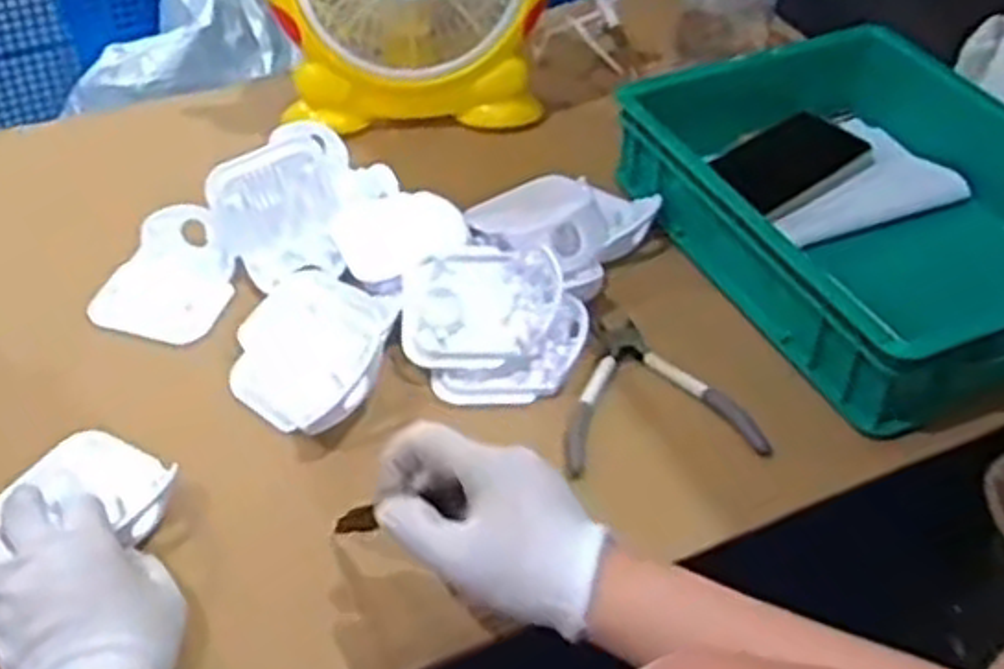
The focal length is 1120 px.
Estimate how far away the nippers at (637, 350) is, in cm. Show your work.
Opposite edges: (563, 445), (772, 446)
Physical size ≈ 13.8 cm
Apparent size = √((772 − 563)² + (446 − 445)²) = 209 px
Distance from the camera = focal length × physical size / apparent size = 1120 × 13.8 / 209 = 74.0 cm
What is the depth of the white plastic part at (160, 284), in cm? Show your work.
Opposite edges: (202, 206), (118, 333)
Physical size ≈ 11.1 cm
Apparent size = √((202 − 118)² + (333 − 206)²) = 152 px
Distance from the camera = focal length × physical size / apparent size = 1120 × 11.1 / 152 = 81.8 cm
